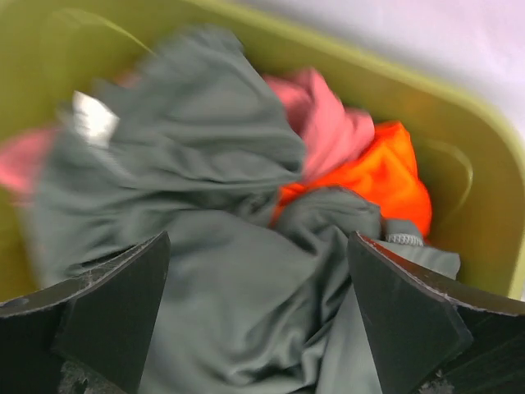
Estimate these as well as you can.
Query: Under 16 cm from my fingertips to the cloth at pixel column 336, row 133? Yes or no?
Result: yes
